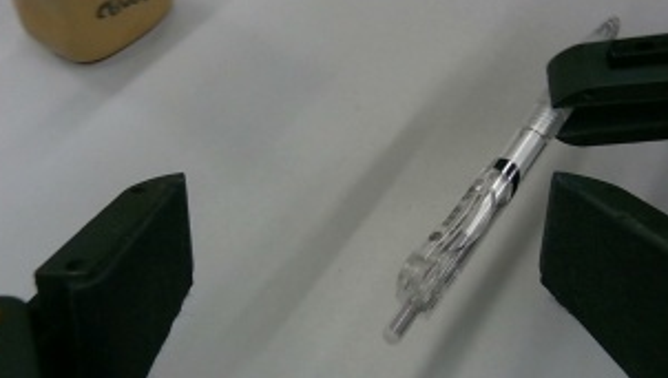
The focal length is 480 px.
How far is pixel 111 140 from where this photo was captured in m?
0.243

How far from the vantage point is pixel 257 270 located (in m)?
0.218

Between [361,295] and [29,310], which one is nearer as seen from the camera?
[29,310]

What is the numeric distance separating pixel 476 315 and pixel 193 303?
12.4 cm

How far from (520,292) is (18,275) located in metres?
0.224

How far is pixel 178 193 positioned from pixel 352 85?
0.634 ft

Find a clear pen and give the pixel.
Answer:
[481, 211]

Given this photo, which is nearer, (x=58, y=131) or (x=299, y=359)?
(x=299, y=359)

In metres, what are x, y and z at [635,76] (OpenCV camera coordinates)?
(0.094, -0.035, 0.148)

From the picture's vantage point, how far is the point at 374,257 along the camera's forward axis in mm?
225

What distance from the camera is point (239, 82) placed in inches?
10.43

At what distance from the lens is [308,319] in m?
0.210

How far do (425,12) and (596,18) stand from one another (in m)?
0.113

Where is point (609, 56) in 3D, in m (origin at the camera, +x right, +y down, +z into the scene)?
(0.088, -0.043, 0.152)

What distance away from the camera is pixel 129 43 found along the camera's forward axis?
0.872ft

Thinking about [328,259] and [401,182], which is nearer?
[328,259]

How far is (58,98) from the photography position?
0.827 feet

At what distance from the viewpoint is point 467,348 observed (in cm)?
20.9
